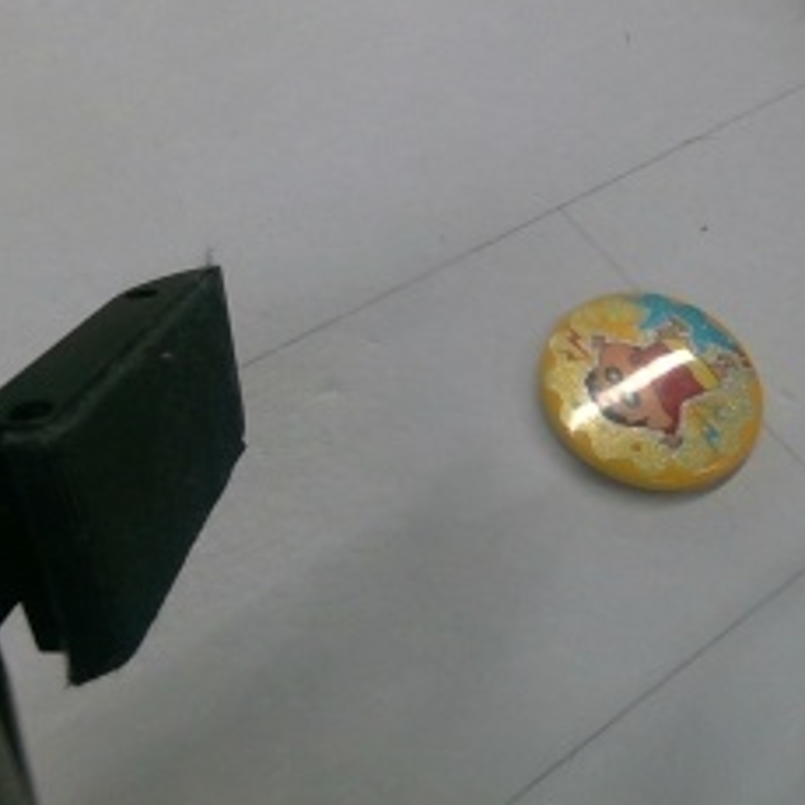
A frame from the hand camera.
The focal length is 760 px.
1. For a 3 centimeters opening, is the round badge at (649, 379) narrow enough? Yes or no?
No.
